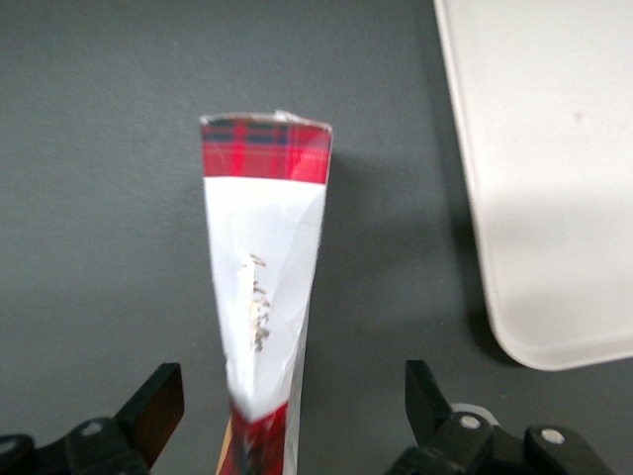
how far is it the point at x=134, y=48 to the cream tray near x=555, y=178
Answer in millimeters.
approx. 245 mm
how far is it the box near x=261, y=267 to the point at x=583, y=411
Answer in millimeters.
approx. 232 mm
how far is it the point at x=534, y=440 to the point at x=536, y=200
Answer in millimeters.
approx. 156 mm
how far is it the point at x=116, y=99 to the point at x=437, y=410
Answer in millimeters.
approx. 223 mm
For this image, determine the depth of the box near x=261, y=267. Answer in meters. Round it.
approx. 0.11 m
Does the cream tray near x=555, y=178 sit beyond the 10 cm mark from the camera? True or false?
true
